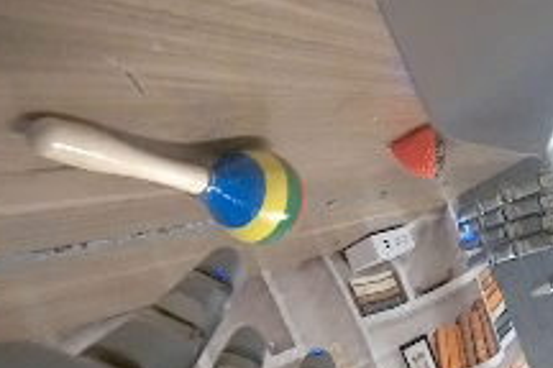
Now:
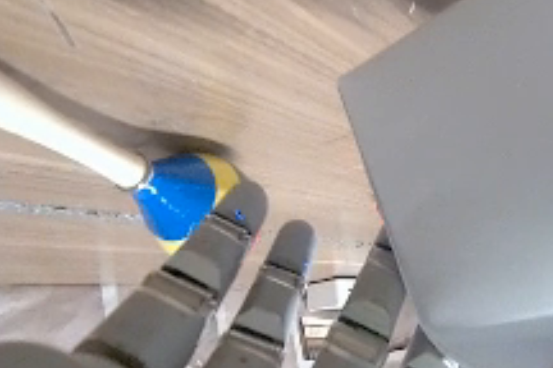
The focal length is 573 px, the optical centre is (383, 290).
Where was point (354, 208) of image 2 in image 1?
[373, 161]
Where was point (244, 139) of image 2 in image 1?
[273, 127]
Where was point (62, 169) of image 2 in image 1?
[137, 199]
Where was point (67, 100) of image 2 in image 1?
[139, 138]
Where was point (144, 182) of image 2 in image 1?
[210, 185]
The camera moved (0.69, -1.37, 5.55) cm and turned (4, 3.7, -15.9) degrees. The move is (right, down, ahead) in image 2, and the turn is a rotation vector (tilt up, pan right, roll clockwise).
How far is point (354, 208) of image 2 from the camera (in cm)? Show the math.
In image 1: (373, 161)
Lens distortion: small, but non-square pixels can throw off triangulation
Depth by eye ≈ 49.3 cm
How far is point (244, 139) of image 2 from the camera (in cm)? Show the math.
In image 1: (273, 127)
Lens distortion: small, but non-square pixels can throw off triangulation
Depth by eye ≈ 30.0 cm
